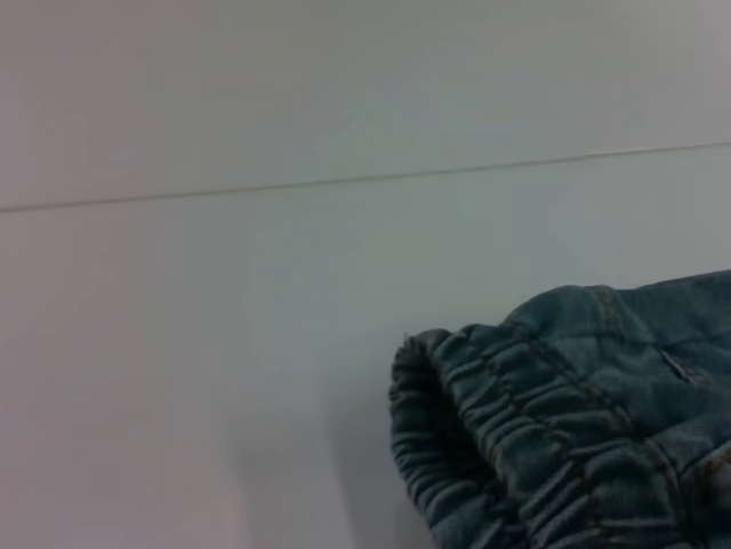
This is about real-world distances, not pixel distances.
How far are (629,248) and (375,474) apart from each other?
0.195 m

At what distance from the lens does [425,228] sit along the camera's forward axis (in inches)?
14.45

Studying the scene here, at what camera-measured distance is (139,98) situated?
0.457 metres

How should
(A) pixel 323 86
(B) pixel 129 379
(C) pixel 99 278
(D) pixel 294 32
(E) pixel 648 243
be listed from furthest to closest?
1. (D) pixel 294 32
2. (A) pixel 323 86
3. (E) pixel 648 243
4. (C) pixel 99 278
5. (B) pixel 129 379

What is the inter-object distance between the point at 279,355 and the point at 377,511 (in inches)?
3.16

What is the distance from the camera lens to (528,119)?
1.536ft

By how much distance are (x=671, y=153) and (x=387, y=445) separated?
0.297 m

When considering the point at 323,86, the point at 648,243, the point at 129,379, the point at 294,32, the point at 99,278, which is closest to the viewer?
the point at 129,379

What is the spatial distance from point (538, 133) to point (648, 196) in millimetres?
85

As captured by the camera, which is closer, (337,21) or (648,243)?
(648,243)

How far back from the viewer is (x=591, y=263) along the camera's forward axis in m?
0.353

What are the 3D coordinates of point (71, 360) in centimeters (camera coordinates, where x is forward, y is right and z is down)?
(28.3, -11.5, 3.4)

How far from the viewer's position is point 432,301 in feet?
1.061

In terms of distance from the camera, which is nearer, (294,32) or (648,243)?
(648,243)

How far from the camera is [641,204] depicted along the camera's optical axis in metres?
0.398

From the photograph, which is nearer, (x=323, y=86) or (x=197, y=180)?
(x=197, y=180)

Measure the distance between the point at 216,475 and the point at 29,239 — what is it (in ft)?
0.549

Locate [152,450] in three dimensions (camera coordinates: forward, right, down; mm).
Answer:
(254, -74, 62)

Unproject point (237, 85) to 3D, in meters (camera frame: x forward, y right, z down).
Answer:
(0.481, -0.083, -0.133)

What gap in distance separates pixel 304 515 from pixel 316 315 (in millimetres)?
97

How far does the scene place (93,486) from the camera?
0.242 m

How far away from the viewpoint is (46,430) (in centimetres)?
25.7

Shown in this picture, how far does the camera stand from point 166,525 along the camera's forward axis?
9.18 inches
